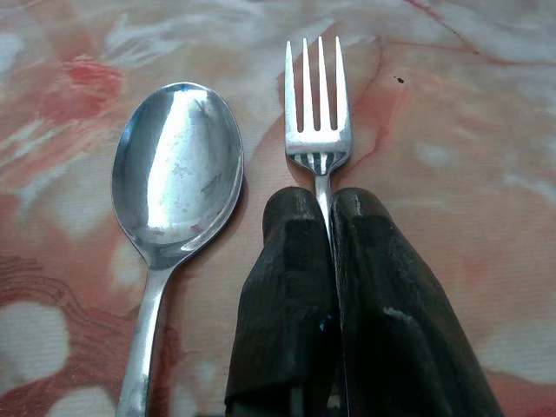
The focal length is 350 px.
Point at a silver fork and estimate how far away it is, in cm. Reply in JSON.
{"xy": [323, 149], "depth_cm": 12.1}
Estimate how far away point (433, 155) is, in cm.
12.5
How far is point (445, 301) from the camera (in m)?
0.067
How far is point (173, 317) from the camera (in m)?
0.093
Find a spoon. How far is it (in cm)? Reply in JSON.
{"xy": [178, 161], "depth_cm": 10.9}
